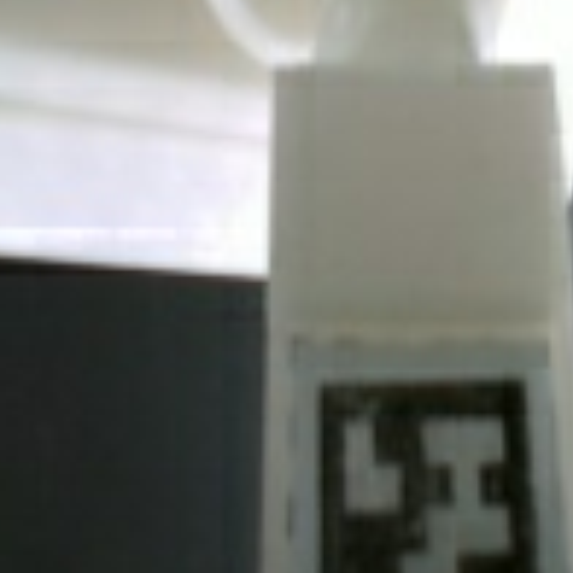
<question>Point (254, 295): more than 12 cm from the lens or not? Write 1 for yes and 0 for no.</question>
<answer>1</answer>
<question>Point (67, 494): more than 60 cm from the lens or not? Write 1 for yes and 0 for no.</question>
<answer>0</answer>
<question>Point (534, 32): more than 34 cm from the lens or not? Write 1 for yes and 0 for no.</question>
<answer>0</answer>
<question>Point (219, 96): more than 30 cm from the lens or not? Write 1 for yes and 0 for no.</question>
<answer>0</answer>
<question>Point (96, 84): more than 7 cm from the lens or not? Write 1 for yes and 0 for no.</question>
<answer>1</answer>
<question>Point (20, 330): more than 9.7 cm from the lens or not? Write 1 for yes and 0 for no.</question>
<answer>1</answer>
